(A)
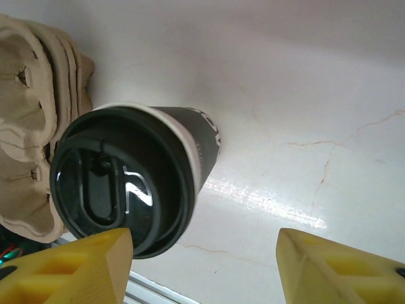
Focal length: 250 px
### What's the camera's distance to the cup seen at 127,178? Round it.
Depth: 0.12 meters.

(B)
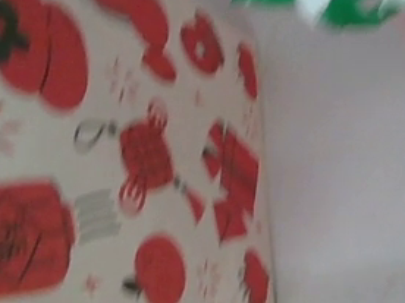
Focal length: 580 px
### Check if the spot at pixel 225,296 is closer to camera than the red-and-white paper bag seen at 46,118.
no

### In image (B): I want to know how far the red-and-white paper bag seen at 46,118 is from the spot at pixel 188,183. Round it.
My estimate is 0.09 meters.

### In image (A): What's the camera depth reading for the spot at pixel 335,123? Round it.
Depth: 0.20 meters.

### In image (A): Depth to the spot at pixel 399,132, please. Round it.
Close to 0.19 meters.

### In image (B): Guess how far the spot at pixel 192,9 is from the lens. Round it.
0.37 meters.

